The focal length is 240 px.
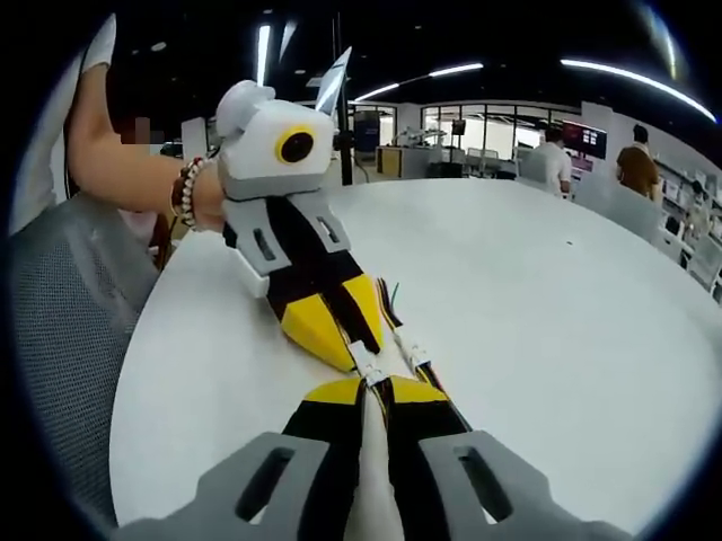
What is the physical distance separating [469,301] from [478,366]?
0.069m

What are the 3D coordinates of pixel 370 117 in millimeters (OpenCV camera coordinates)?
(16, -3860, 4969)

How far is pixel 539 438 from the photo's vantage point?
0.265ft

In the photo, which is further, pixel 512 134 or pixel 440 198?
pixel 512 134

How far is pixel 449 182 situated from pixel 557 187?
1.599m

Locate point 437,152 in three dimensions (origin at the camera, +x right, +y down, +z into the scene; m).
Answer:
(1.464, -2.655, 4.580)

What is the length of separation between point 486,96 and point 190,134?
23.882ft

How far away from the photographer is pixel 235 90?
10.3 cm

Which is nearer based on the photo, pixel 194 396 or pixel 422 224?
pixel 194 396

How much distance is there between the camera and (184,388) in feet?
0.359

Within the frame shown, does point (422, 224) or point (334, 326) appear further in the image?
point (422, 224)

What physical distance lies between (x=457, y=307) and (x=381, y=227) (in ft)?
0.615

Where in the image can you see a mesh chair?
[62, 327]

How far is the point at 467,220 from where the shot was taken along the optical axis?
0.365 metres

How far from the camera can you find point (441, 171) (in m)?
4.395

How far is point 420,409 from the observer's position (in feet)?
0.258

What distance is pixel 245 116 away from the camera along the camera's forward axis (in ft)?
0.364

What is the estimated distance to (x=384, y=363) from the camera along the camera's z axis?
139 millimetres
